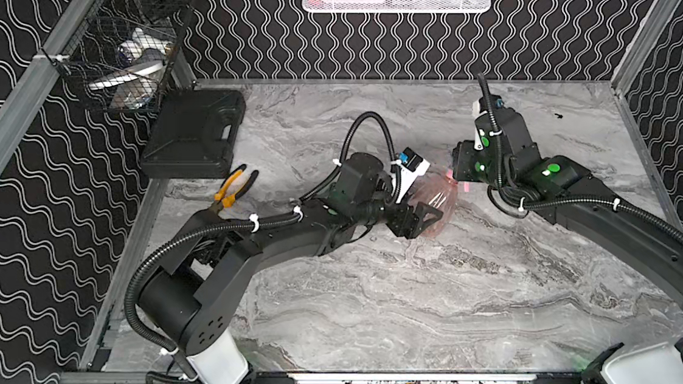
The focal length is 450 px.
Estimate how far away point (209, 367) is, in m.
0.57
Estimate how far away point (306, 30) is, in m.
1.15
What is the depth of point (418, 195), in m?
0.87
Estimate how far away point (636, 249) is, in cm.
49.6
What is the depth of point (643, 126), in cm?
117.4
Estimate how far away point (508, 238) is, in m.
0.95
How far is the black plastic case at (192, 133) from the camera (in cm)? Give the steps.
Endpoints: (149, 133), (236, 133)
Physical span ≈ 19.4 cm
Span in pixels = 236 − 149 = 87 px
Depth = focal length × physical span ÷ span in pixels = 450 × 19.4 ÷ 87 = 100.3 cm
